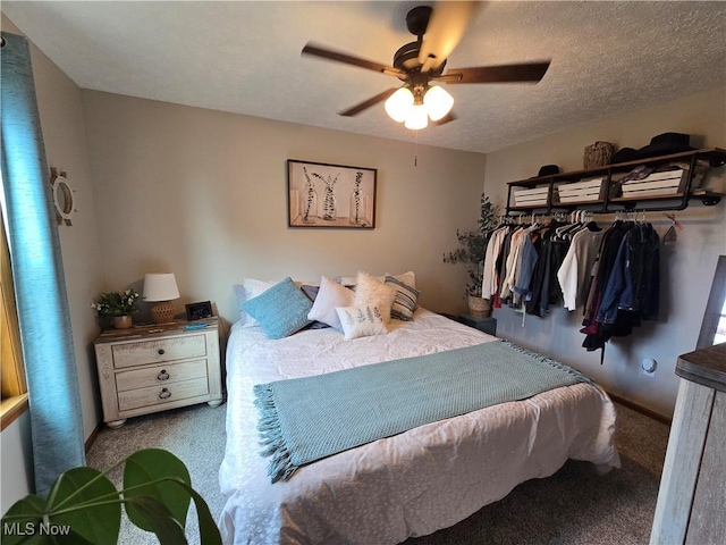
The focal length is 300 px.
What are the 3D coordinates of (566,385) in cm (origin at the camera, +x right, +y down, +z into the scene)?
(109, 60, 162)

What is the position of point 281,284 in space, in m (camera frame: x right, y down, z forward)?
(-0.70, 0.10, 2.60)

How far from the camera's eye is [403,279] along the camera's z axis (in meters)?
3.13

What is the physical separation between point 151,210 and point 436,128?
2.62 meters

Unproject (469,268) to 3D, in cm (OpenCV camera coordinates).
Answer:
(137, -5, 390)

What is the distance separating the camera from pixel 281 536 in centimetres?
98

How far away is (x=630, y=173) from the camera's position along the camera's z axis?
7.50 feet

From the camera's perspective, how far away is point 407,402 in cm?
144

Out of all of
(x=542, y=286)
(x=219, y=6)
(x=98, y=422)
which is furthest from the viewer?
(x=542, y=286)

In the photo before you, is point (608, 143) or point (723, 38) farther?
point (608, 143)

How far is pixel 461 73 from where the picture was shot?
1407 mm

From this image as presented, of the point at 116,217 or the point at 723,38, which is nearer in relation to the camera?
the point at 723,38

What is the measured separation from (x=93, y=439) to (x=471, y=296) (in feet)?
11.9

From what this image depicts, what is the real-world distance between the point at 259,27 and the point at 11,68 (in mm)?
1028

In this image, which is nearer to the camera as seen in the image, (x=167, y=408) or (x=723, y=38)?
(x=723, y=38)

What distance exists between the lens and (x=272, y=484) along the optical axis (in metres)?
1.04

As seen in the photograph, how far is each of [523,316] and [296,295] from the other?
2.44 metres

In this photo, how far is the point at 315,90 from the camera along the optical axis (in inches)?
85.0

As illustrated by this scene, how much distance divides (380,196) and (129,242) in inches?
90.8

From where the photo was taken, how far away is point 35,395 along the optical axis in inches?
54.3

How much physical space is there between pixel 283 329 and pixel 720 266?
3.09 meters

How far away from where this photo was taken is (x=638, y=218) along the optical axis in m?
2.45

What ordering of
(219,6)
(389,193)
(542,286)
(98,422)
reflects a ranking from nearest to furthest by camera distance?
(219,6) < (98,422) < (542,286) < (389,193)
